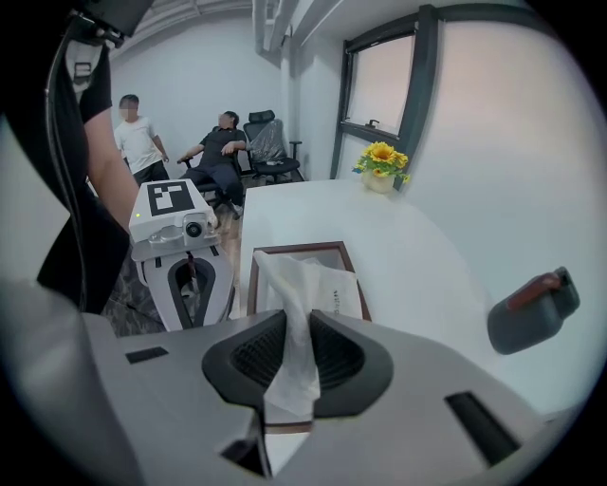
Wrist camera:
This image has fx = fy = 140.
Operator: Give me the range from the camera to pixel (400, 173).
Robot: It's roughly 420 mm from the lens.
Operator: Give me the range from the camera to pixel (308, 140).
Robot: It's roughly 1523 mm from the lens.
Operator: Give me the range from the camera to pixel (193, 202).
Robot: It's roughly 148 mm from the lens.
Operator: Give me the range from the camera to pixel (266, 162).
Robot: It's roughly 1663 mm from the lens.
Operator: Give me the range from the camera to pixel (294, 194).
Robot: It's roughly 475 mm from the lens.
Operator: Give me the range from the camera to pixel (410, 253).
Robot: It's roughly 305 mm from the lens.
